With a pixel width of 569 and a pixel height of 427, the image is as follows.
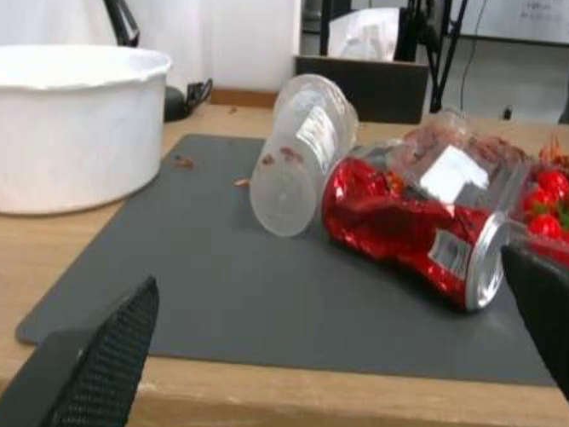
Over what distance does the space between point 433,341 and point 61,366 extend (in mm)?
224

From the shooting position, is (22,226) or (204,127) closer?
(22,226)

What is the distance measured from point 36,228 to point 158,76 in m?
0.147

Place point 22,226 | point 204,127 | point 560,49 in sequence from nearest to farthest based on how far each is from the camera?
1. point 22,226
2. point 204,127
3. point 560,49

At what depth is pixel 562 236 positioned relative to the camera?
0.321 meters

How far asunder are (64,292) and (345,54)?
1.949 ft

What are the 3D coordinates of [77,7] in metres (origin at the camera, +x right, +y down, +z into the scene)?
(-0.388, -0.290, 0.799)

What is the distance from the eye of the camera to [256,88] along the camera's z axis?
2.585 ft

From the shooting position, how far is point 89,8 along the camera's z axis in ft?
2.624

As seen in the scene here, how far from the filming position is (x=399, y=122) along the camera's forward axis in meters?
0.735

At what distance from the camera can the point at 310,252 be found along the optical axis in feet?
1.115

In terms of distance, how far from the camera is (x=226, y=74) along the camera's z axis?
783 millimetres

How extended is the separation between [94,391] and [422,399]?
0.179 m

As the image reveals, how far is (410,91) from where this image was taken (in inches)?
28.36

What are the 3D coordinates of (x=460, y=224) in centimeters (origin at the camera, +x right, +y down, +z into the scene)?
(11.7, 0.6, 27.5)

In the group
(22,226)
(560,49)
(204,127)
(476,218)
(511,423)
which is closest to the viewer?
(511,423)

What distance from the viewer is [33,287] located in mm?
287

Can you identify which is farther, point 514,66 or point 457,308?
point 514,66

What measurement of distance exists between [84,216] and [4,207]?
0.064 metres

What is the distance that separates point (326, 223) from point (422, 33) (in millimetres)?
1932

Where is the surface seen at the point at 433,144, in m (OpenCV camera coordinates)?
(0.163, -0.056, 0.457)

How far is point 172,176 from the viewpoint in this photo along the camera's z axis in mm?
466

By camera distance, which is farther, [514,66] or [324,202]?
[514,66]
